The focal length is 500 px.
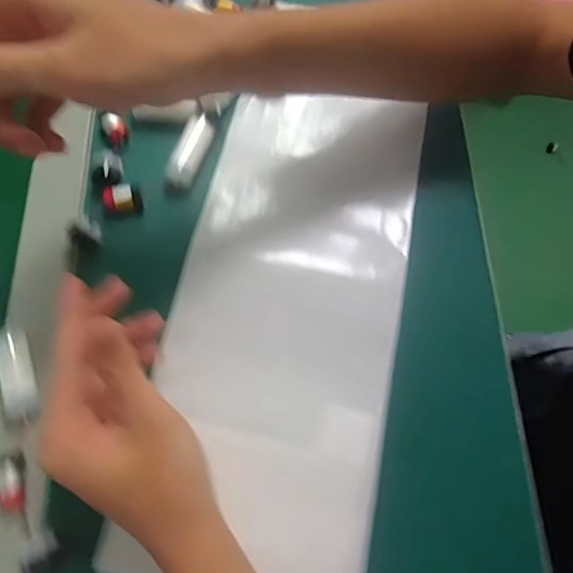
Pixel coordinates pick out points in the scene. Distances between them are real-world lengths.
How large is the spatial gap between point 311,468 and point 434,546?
0.400 ft

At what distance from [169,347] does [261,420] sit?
7.5 centimetres

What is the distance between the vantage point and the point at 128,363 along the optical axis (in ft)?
0.838

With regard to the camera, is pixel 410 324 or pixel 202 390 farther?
pixel 410 324

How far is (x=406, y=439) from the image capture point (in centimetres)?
39.0

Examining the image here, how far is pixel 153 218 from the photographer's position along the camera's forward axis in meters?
0.367

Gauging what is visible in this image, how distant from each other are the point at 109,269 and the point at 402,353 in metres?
0.229

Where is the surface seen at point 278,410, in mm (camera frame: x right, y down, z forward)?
(-5, 79, 326)

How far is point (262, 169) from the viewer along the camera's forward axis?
371mm

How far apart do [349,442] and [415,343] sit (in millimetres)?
110

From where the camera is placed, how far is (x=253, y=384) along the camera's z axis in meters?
0.328

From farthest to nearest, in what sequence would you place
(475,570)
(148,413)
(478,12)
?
(475,570) → (478,12) → (148,413)

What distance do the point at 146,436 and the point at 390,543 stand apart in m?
0.210

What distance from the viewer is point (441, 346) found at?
0.398 metres

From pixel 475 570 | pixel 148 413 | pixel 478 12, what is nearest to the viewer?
pixel 148 413

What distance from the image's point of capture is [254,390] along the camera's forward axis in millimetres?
327

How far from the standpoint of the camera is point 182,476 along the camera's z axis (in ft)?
0.833

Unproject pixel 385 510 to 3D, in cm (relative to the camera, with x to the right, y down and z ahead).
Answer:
(7.0, 16.0, 37.4)

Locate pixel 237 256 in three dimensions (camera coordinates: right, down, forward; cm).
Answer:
(-3.5, -2.2, 35.4)

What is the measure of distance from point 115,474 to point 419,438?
23.6 cm

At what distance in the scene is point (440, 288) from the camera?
1.322 feet

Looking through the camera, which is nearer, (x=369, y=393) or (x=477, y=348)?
(x=369, y=393)

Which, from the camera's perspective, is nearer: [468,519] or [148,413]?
[148,413]
